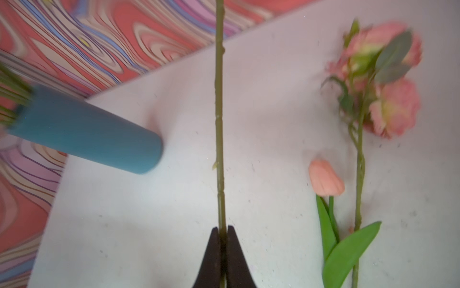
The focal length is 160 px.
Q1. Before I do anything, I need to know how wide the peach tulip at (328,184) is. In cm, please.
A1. 3cm

